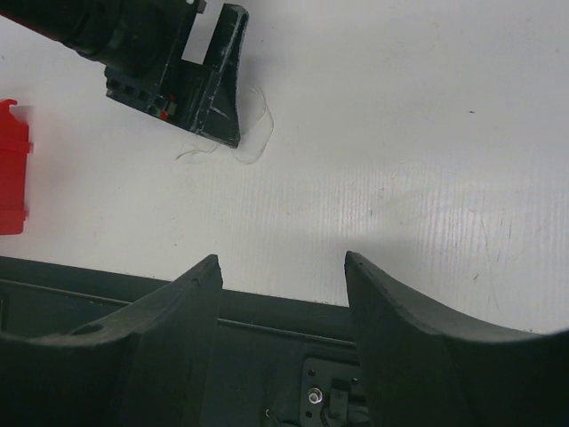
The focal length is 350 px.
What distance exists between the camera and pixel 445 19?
0.299 m

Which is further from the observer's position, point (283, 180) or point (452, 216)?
point (283, 180)

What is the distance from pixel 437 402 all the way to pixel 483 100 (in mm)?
297

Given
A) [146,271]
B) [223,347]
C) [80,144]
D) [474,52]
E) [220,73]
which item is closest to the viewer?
[220,73]

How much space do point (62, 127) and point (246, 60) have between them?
254 mm

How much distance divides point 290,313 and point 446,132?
0.221 m

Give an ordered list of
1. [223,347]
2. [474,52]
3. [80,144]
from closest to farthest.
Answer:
1. [474,52]
2. [223,347]
3. [80,144]

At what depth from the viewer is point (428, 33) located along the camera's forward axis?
0.303 metres

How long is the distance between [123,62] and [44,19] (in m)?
0.053

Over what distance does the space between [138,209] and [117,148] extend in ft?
0.255

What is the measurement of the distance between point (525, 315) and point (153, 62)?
1.166ft

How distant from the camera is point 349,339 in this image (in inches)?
12.87

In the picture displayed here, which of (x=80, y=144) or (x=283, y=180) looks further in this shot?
(x=80, y=144)

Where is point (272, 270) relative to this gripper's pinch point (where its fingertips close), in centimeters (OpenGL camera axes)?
(-1.2, -3.5, -19.7)

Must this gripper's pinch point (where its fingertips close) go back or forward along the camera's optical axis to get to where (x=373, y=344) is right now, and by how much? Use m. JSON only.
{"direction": "back", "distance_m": 0.048}

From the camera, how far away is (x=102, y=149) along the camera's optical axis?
41.0 centimetres

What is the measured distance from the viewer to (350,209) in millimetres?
324

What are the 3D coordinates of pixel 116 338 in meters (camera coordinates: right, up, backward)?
(-0.031, -0.022, -0.064)

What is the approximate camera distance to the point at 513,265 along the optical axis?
0.931 ft

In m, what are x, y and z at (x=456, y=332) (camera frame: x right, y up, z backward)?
(0.032, -0.022, -0.065)

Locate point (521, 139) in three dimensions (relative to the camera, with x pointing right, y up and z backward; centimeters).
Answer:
(19.4, 6.5, -28.2)

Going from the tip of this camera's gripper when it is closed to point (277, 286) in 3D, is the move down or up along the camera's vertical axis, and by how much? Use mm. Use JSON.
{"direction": "down", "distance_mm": 50}

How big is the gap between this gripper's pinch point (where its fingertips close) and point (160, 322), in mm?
76

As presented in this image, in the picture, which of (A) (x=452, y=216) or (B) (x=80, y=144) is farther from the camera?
(B) (x=80, y=144)

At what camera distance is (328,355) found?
32.8 cm

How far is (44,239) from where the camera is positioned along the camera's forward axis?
43.8 centimetres

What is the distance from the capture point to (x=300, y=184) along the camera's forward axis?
338 mm
